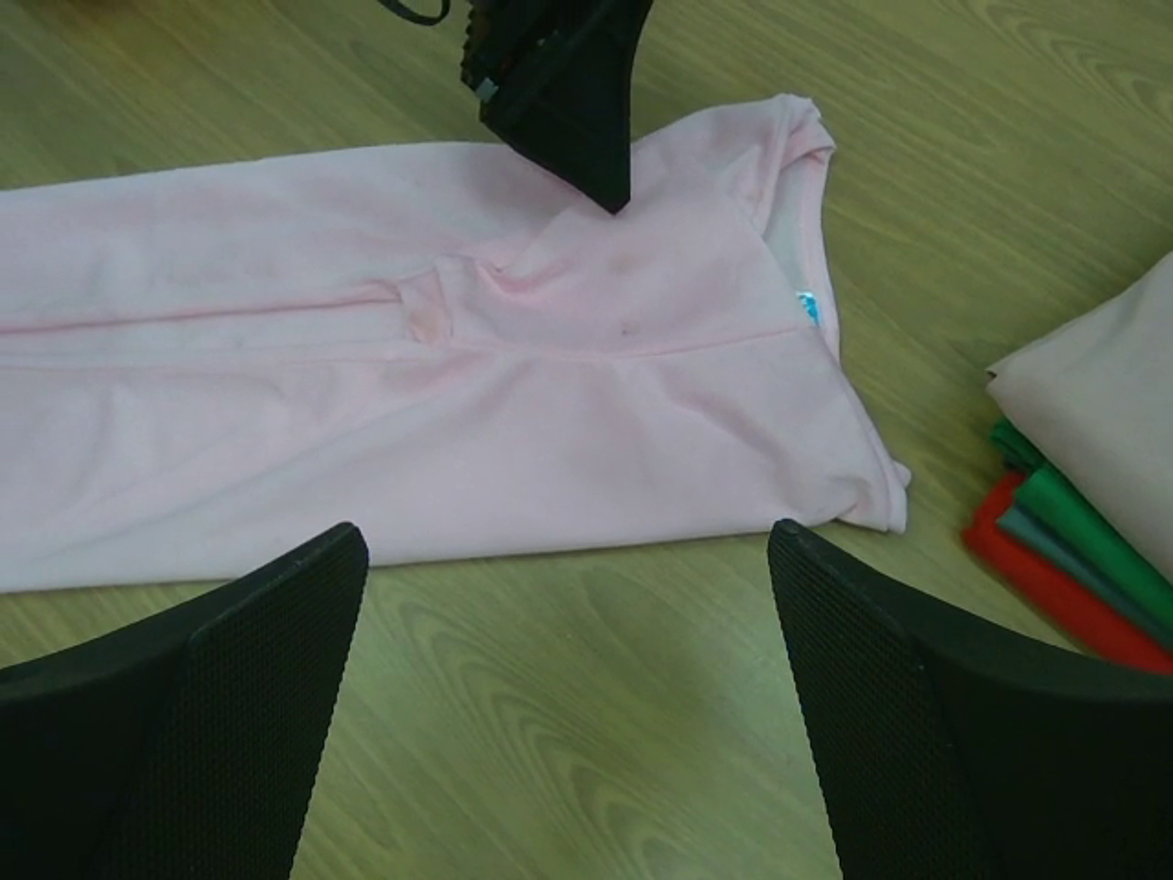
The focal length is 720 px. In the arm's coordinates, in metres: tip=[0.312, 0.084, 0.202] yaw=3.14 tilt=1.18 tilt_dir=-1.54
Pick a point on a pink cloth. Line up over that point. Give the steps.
Pink cloth: at (413, 343)
Where the gripper would land: (614, 610)
Gap right in the image: about -0.100 m
Gap up in the image: about 0.135 m
Image right, in the arm's axes = (cos(yaw), sin(yaw)) = (cos(3.14), sin(3.14)) = (-1.000, 0.002)
Image up, in the arm's axes = (-sin(yaw), cos(yaw)) = (-0.002, -1.000)
Move = gap right * image right + gap up * image up = -0.100 * (-1.000, 0.002) + 0.135 * (-0.002, -1.000) = (0.100, -0.135) m
Goal = tip + move = (0.312, 0.084) + (0.100, -0.135) = (0.412, -0.051) m
Distance to move = sqrt(0.100^2 + (-0.135)^2) = 0.168 m
Lined up to begin with (within 0.02 m)? 0.168 >= 0.02, so no
